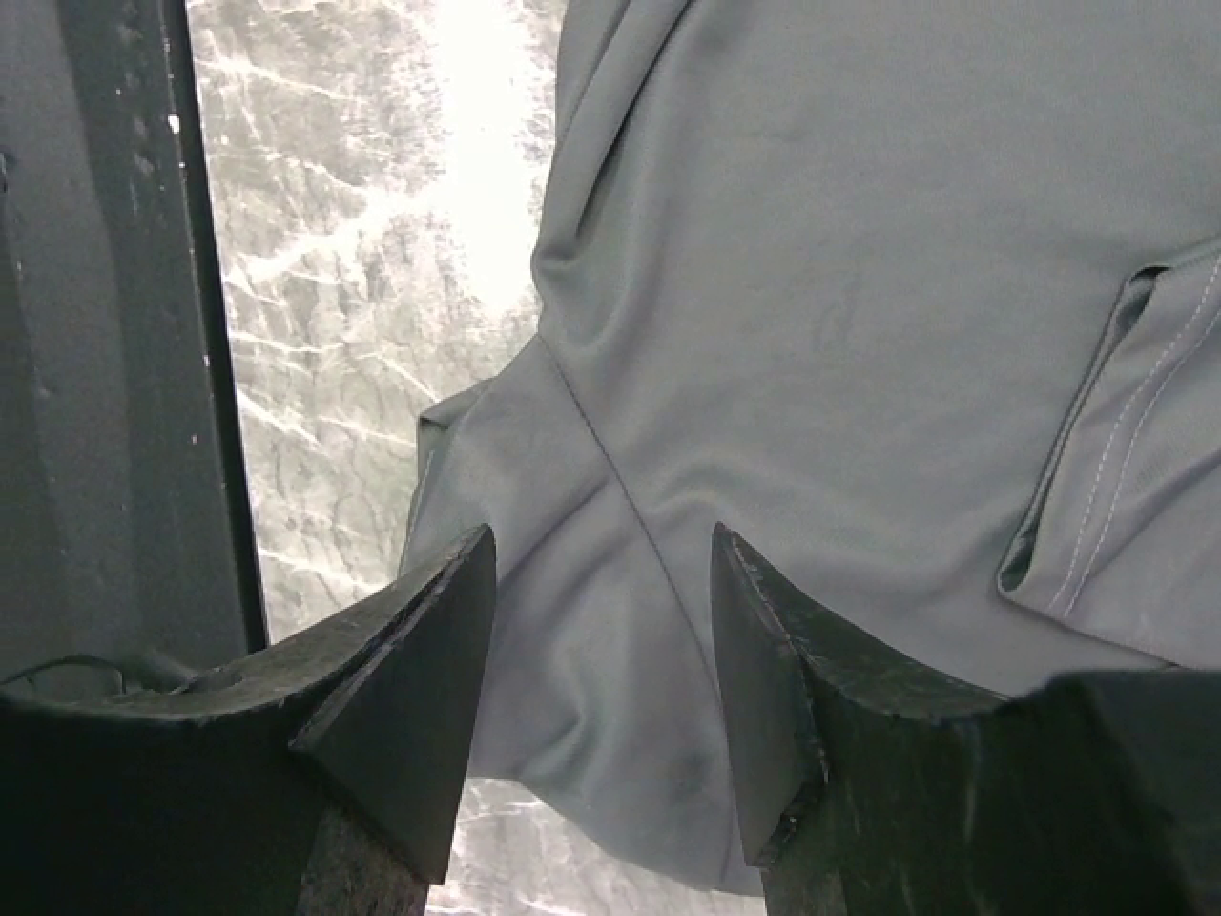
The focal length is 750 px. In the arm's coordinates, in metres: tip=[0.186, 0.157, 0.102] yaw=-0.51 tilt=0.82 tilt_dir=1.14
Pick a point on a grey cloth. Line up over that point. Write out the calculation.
Grey cloth: pixel (846, 237)
Going straight down, the gripper lands at: (637, 495)
Offset right in the picture ≈ 0.065 m
Offset up in the picture ≈ 0.080 m
Picture right, in the arm's axes = (cos(yaw), sin(yaw)) = (cos(-0.51), sin(-0.51)) = (0.873, -0.488)
Picture up, in the arm's axes = (-sin(yaw), cos(yaw)) = (0.488, 0.873)
Move = offset right × picture right + offset up × picture up = 0.065 × (0.873, -0.488) + 0.080 × (0.488, 0.873) = (0.096, 0.038) m
Goal = tip + move = (0.186, 0.157) + (0.096, 0.038) = (0.282, 0.195) m
Length of the move = √(0.096² + 0.038²) = 0.103 m
Already lined up (within 0.02 m)? 0.103 ≥ 0.02, so no
